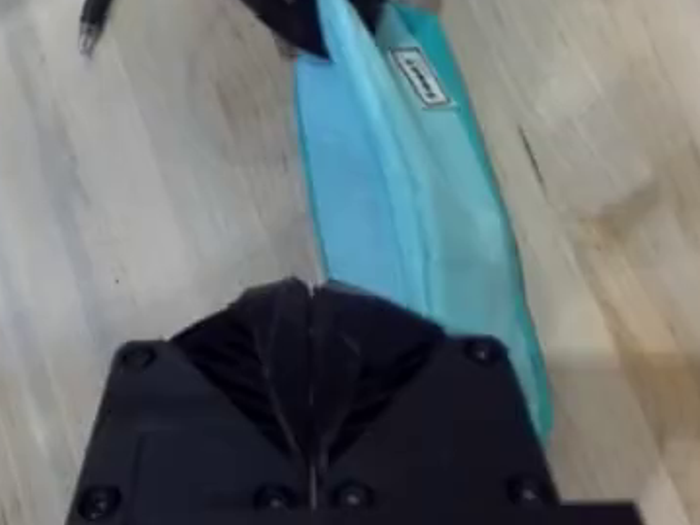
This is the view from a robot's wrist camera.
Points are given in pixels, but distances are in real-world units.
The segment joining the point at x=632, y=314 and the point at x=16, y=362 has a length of 0.324 m.
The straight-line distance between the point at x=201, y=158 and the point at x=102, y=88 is 0.075 m.
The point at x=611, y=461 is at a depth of 0.326 m.
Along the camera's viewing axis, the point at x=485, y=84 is 0.348 m out.
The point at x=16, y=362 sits 0.394 m from the camera.
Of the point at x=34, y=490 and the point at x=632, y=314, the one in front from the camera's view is the point at x=632, y=314.
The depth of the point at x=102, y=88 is 0.393 m.
